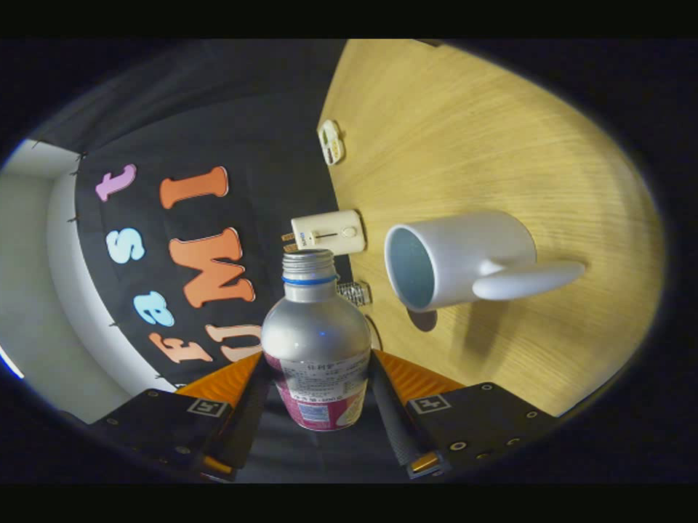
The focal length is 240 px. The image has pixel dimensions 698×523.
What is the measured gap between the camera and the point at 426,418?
60 millimetres

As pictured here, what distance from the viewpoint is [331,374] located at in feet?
0.352

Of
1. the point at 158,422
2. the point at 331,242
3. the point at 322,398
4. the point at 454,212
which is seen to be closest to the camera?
the point at 158,422

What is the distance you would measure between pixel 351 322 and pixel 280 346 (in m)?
0.038

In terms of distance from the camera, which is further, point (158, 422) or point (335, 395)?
point (335, 395)

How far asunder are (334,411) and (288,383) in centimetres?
3.8

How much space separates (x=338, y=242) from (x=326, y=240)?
0.88 inches

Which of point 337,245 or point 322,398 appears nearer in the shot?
point 322,398

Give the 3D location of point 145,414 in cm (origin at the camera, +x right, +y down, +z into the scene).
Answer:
(-6.8, 6.2, 4.2)

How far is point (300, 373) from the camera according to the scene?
0.105 metres

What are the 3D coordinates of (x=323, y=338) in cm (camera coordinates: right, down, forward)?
(-1.1, 4.2, 10.6)

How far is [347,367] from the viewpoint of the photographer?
11.1 centimetres

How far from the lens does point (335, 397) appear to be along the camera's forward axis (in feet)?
0.371

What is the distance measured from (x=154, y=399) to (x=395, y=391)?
0.101 metres

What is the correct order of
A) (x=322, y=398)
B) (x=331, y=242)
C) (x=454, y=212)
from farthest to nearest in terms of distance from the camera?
(x=331, y=242), (x=454, y=212), (x=322, y=398)

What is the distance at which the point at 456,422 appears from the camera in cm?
5.5

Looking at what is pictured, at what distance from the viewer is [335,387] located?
0.111m

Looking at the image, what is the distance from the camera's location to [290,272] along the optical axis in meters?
0.113

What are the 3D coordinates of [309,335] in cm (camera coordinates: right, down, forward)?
(-1.8, 4.0, 10.6)

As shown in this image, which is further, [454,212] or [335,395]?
[454,212]

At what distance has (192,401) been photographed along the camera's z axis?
0.200 ft

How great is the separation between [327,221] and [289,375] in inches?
13.62

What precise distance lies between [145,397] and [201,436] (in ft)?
0.117
